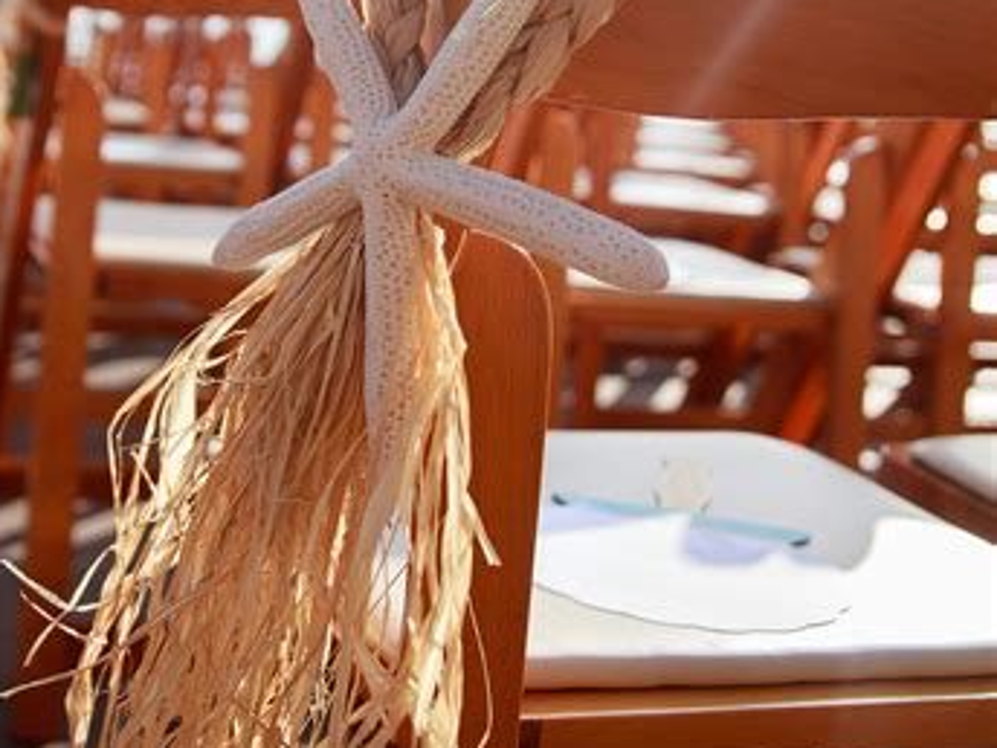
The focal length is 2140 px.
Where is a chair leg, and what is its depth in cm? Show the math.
Position in the image: (56, 418)
Opposite edges: (33, 737), (79, 76)
Apparent span = sqrt((79 - 33)^2 + (737 - 76)^2) = 663 px
Physical span ≈ 59.3 cm
Depth = focal length * physical span / apparent span = 2140 * 59.3 / 663 = 191.4 cm
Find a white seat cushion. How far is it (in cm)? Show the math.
Position in the image: (146, 230)
Opposite edges: (33, 227), (239, 218)
Apparent span = sqrt((239 - 33)^2 + (227 - 218)^2) = 206 px
Physical span ≈ 21.2 cm
Depth = focal length * physical span / apparent span = 2140 * 21.2 / 206 = 220.2 cm
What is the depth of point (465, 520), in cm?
99.1
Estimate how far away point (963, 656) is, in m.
1.107
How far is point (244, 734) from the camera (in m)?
1.010
